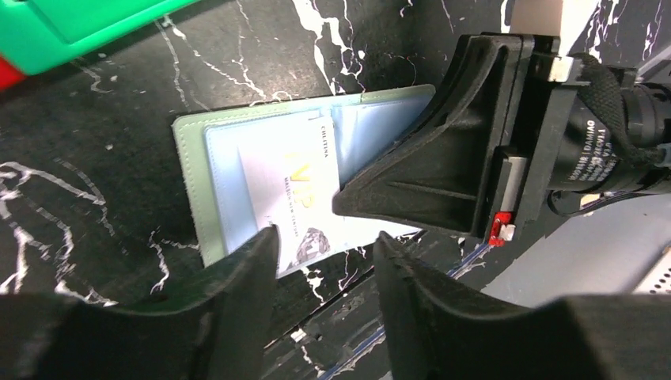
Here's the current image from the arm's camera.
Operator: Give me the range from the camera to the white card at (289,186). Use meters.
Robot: 0.19 m
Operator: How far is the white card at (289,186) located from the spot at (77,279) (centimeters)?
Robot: 11 cm
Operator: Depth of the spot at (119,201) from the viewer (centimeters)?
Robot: 16 cm
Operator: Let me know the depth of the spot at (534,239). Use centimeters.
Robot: 37 cm
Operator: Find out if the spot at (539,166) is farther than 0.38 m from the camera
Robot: No
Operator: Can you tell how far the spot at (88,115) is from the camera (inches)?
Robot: 6 in
